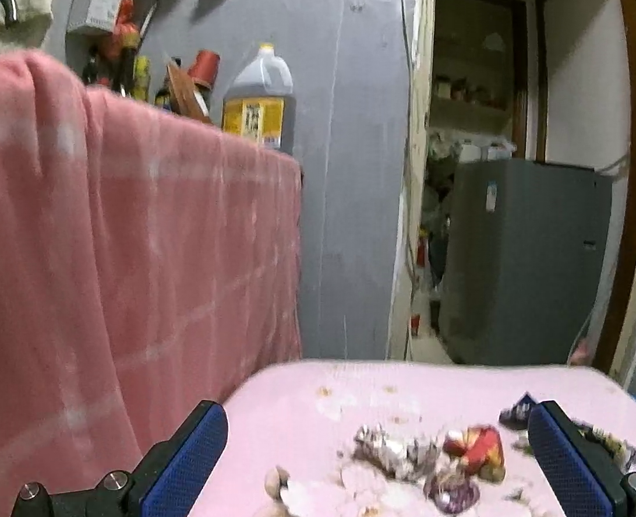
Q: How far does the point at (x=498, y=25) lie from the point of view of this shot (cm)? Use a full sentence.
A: Relative to the camera, the point at (x=498, y=25) sits at a depth of 167.3 cm.
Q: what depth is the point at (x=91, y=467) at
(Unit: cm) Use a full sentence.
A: The distance from the camera to the point at (x=91, y=467) is 11.8 cm.
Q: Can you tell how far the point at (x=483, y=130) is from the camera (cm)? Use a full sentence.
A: From the viewpoint of this photo, the point at (x=483, y=130) is 185.4 cm away.
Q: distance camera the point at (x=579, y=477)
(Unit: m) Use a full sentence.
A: The point at (x=579, y=477) lies at roughly 0.055 m from the camera.
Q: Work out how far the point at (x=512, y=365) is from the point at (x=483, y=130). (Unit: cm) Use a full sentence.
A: The direct distance between the point at (x=512, y=365) and the point at (x=483, y=130) works out to 139.0 cm.
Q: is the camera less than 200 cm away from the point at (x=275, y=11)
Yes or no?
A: Yes
